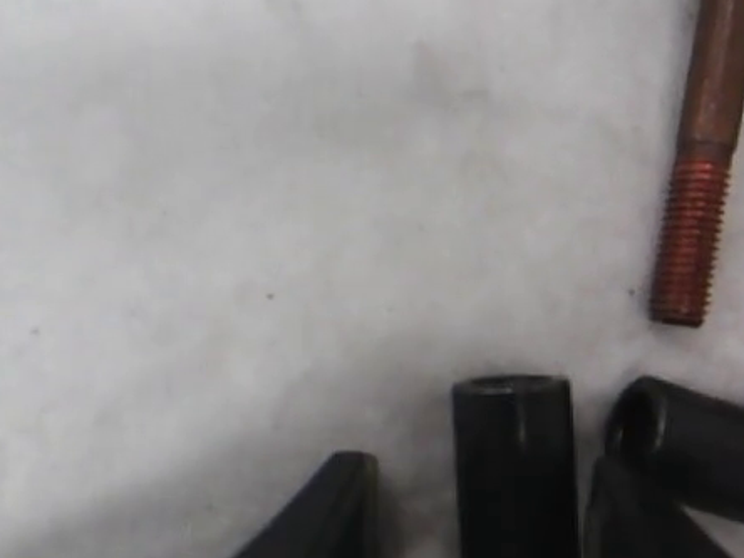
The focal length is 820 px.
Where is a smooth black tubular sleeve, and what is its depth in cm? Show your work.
Position in the image: (516, 498)
Edges: (458, 506), (577, 500)
Apparent size = √((577 - 458)² + (506 - 500)²) = 119 px
True size ≈ 1.7 cm
Distance = focal length · true size / apparent size = 820 · 1.7 / 119 = 11.7 cm
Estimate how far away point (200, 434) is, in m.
0.12
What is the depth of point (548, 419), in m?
0.12
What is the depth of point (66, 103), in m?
0.12
